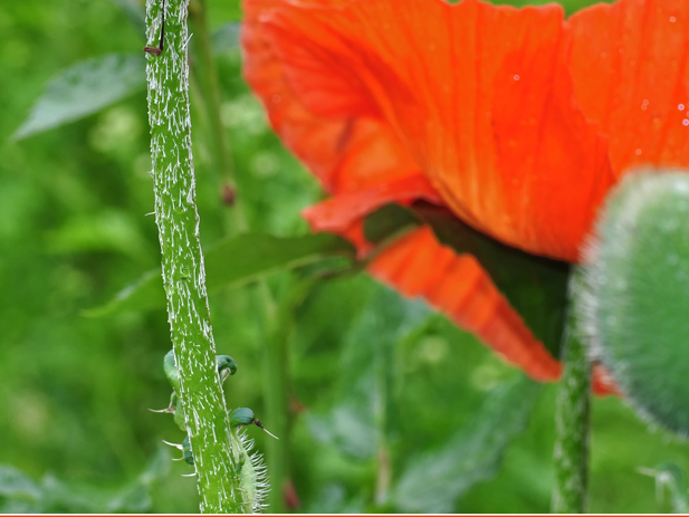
### Can you tell how far the green leaf near (231, 266) is from the camera? Tell me briefly.
Its depth is about 13in.

### What's the distance from my viewpoint to the spot at (338, 144)? Tell me briefly.
The depth is 14in.

### Distance of the orange poppy flower from the lens? Tell me briefly.
Close to 12in.

### What's the distance from my viewpoint to the spot at (659, 261)? Tell me briefly.
Looks like 9in.

### Give me the depth of the spot at (548, 278). Tell me briefly.
I'd estimate 13in.

### Let me know the depth of the spot at (545, 283). Tell me briefly.
It's about 13in away.

### Length of the straight line joining the green leaf near (231, 266) and the orange poppy flower near (599, 112)? Tell me briefly.
Around 3in, point to point.

